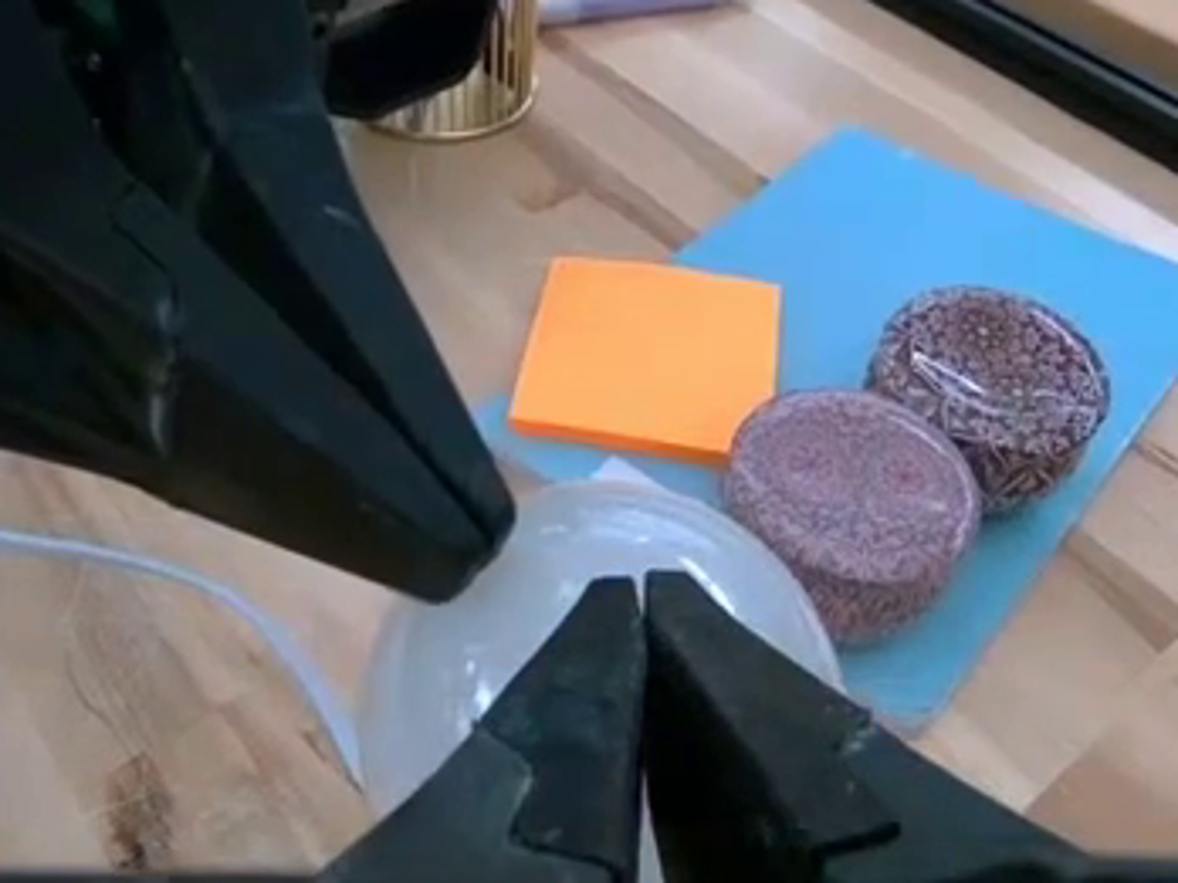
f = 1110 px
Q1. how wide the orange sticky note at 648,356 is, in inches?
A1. The real-world width of the orange sticky note at 648,356 is close to 3.0 inches.

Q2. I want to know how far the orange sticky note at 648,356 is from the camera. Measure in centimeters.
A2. The orange sticky note at 648,356 sits 33.9 centimeters from the camera.

